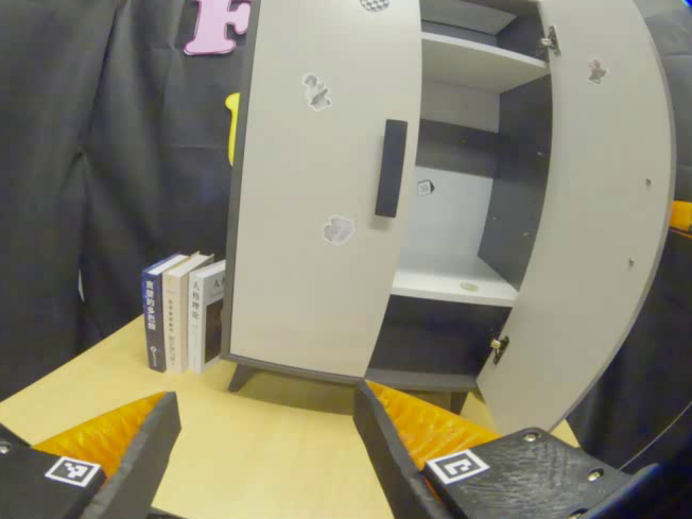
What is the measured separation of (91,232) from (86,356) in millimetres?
605

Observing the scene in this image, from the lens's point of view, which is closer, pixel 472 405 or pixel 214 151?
pixel 472 405

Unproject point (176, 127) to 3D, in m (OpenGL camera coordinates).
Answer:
(-0.521, 0.473, -0.897)

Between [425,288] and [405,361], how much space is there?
214mm

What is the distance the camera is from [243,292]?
57.1cm

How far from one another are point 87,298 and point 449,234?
1.335m

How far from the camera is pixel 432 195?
2.498 ft

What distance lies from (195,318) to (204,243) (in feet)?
1.447

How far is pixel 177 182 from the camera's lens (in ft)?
3.141

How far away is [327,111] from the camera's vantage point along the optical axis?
0.460 metres

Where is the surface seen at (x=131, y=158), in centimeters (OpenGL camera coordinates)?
(-70.5, 37.7, -91.5)

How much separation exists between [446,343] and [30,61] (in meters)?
1.470

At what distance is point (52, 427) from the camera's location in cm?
39.3

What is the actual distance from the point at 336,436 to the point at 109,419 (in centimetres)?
60.9

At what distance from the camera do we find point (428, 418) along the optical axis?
0.421 ft

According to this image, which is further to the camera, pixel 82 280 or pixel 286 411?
pixel 82 280

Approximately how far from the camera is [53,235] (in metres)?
0.792

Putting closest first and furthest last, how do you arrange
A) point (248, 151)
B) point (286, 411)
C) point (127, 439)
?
point (127, 439) < point (248, 151) < point (286, 411)

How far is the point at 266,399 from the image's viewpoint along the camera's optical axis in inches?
26.83

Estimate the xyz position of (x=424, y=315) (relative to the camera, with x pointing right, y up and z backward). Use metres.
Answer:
(0.197, -0.158, -0.818)

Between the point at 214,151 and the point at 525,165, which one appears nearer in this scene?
the point at 525,165

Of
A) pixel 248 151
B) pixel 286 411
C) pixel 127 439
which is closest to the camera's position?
pixel 127 439

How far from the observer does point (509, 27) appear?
1.724ft
